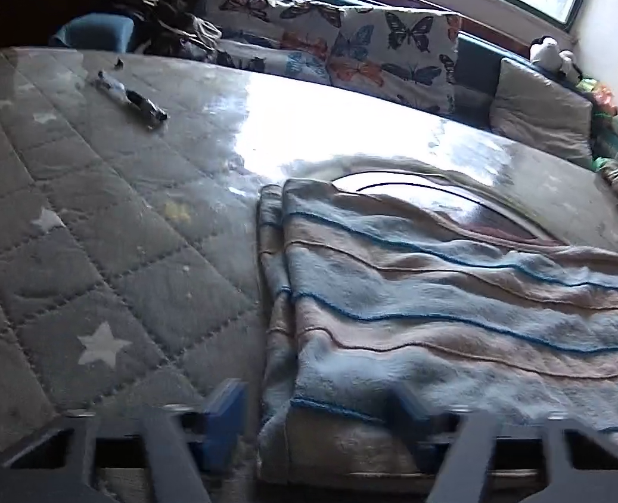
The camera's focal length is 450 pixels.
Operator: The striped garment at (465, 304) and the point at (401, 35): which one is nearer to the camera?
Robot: The striped garment at (465, 304), it seems.
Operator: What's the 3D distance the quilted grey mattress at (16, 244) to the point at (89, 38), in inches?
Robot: Close to 48.4 inches.
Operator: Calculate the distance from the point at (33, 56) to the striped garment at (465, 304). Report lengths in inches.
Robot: It's about 22.4 inches.
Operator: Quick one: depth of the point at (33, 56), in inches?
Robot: The depth is 17.8 inches.
